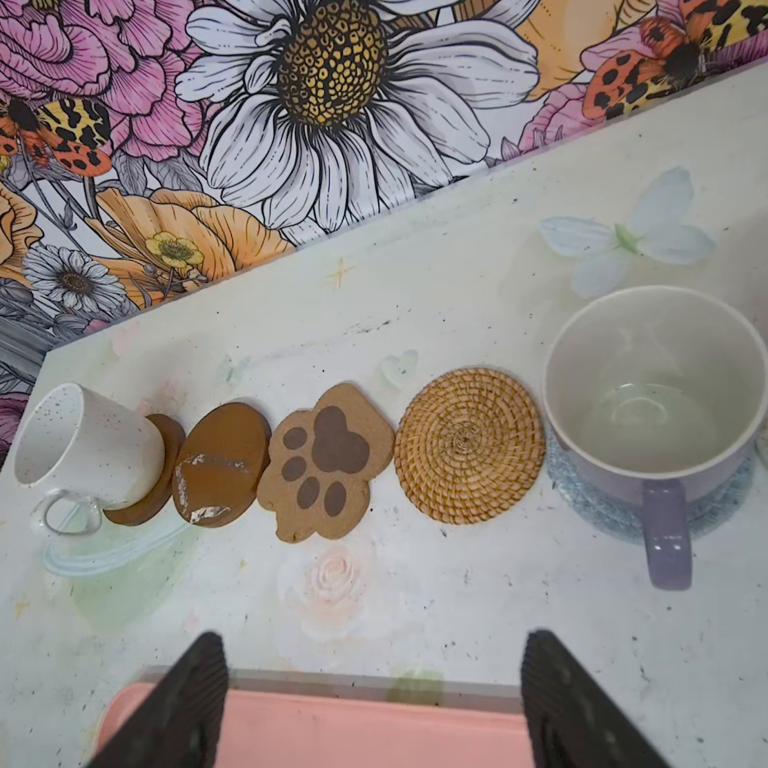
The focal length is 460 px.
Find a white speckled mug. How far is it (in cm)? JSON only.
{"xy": [90, 441], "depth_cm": 38.2}
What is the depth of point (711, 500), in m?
0.244
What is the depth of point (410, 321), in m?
0.399
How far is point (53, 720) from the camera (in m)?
0.404
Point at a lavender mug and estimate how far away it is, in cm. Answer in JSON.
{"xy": [656, 397], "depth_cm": 27.3}
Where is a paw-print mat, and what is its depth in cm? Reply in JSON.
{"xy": [323, 459], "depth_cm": 37.3}
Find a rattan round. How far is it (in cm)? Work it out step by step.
Location: (470, 444)
Endpoints: (445, 374), (493, 518)
Apparent size = sqrt((493 - 445)^2 + (518 - 374)^2) = 152 px
Real size ≈ 10.5 cm
Depth = focal length * real size / apparent size = 460 * 10.5 / 152 = 31.8 cm
